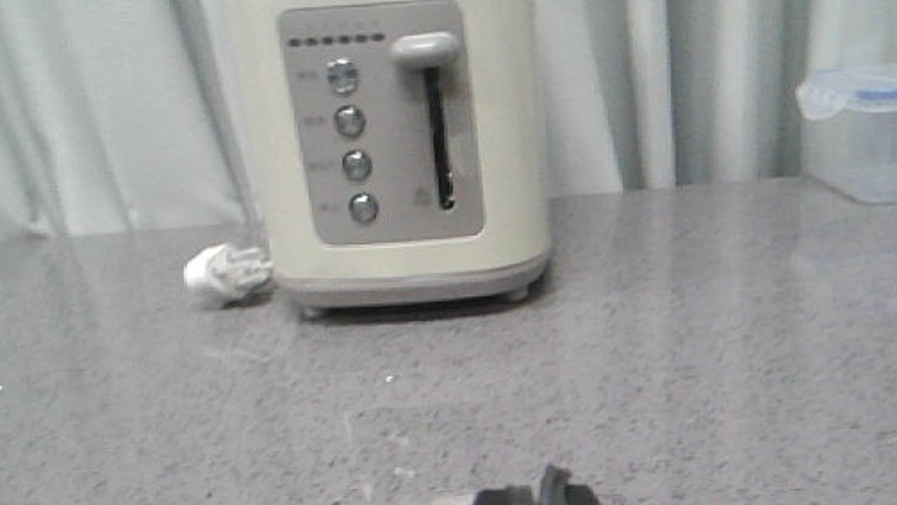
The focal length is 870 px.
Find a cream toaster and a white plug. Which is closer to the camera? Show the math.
Cream toaster: at (380, 131), depth: about 40.5 cm
White plug: at (230, 273), depth: about 48.4 cm
Depths: 40.5 < 48.4
Closer to the camera: cream toaster
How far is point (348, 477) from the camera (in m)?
0.31
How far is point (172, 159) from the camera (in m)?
0.65
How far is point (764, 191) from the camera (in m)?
0.65
